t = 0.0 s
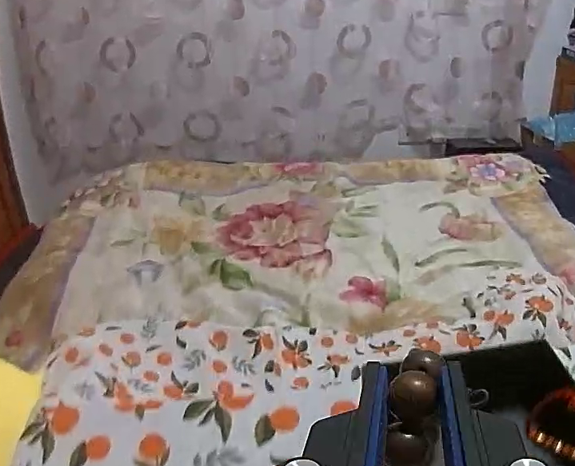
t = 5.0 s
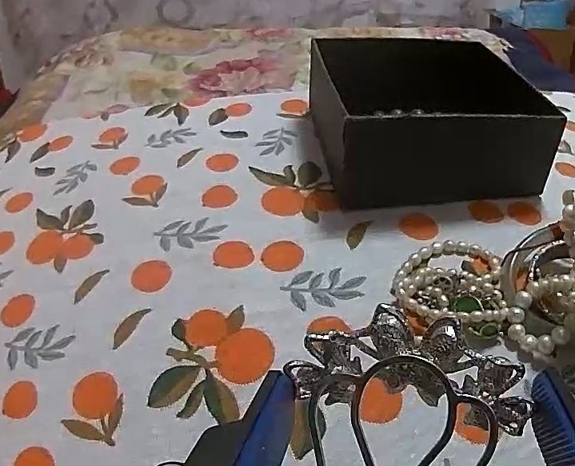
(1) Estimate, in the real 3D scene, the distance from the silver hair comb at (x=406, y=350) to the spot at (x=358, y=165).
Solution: 14 cm
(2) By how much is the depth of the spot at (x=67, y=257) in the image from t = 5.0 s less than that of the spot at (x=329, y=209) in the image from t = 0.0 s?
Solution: 94 cm
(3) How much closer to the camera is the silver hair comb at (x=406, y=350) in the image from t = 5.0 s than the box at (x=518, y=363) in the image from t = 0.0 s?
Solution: 17 cm
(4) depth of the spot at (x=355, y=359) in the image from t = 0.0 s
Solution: 72 cm
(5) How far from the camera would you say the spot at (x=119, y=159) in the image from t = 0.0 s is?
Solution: 206 cm
